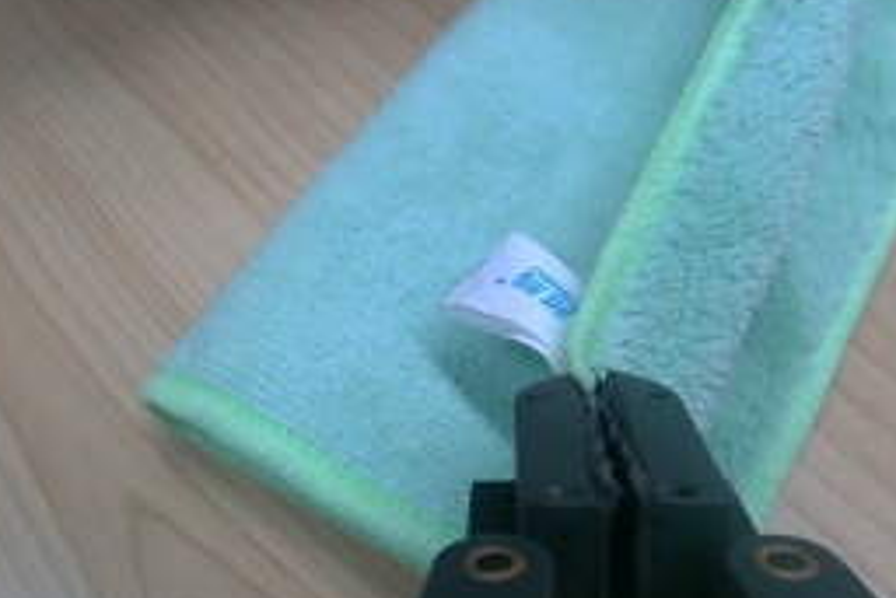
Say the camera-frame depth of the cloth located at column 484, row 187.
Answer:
176 millimetres.
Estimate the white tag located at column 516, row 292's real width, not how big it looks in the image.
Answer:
21 millimetres.
